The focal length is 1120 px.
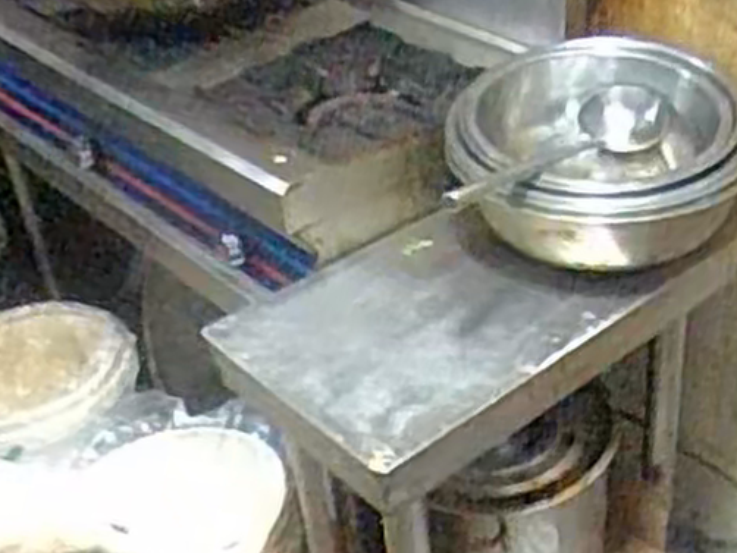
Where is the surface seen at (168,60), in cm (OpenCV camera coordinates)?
(-27.0, -29.5, 157.3)

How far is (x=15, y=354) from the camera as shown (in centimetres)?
189.6

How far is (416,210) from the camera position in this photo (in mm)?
1318

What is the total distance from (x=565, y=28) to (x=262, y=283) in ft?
1.838

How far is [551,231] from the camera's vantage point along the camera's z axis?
1181mm

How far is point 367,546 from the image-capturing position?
1.320 meters

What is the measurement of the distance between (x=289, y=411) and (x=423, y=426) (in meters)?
0.141

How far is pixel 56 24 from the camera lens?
166.2cm

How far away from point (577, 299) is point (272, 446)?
51.7 cm

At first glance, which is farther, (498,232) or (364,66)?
(364,66)

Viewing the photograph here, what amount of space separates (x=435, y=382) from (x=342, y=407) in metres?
0.094

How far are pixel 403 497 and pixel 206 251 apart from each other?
0.545 m

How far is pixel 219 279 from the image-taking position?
149.9 cm

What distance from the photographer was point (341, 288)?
127.6 centimetres

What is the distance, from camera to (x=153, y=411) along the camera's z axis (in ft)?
5.172

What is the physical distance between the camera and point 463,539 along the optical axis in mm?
1296

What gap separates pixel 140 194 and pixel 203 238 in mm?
141

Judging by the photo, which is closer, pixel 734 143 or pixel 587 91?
pixel 734 143

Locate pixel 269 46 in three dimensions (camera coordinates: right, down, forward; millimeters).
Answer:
(-132, -314, 1547)

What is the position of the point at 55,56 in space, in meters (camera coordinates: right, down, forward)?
(-0.441, -0.314, 1.662)

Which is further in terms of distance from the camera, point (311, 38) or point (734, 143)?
point (311, 38)

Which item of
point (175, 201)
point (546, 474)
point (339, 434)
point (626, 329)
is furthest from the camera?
point (175, 201)

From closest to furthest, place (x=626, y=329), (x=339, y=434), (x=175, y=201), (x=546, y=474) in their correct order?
(x=339, y=434)
(x=626, y=329)
(x=546, y=474)
(x=175, y=201)
